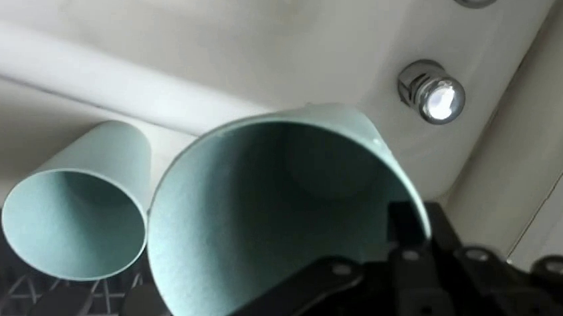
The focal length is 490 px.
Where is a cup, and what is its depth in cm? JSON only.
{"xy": [73, 210], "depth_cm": 38.3}
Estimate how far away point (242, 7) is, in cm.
39.4
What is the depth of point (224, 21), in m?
0.397
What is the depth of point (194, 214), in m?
0.165
